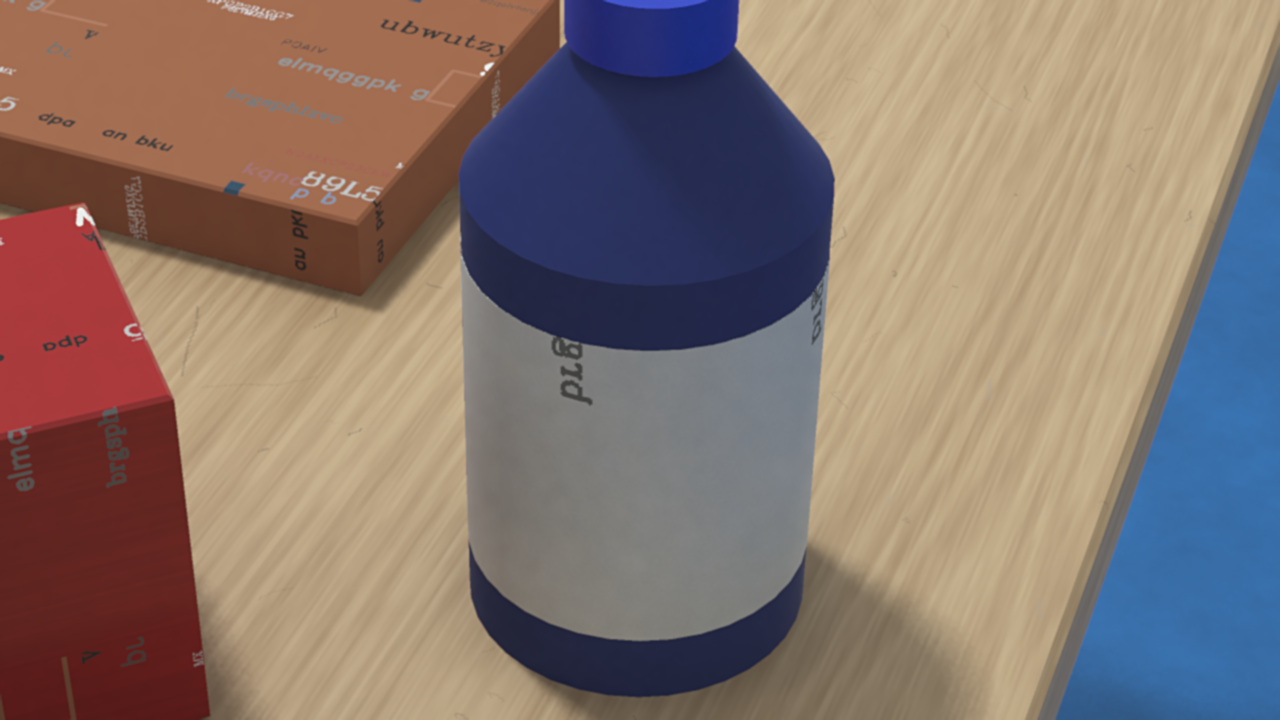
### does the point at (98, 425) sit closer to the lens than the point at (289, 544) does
yes

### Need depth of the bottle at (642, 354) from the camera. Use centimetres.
approx. 44.0 centimetres

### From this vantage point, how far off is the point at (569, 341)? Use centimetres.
approx. 44.2 centimetres

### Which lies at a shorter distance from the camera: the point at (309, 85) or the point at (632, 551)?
the point at (632, 551)

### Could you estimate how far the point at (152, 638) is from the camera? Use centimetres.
approx. 46.6 centimetres

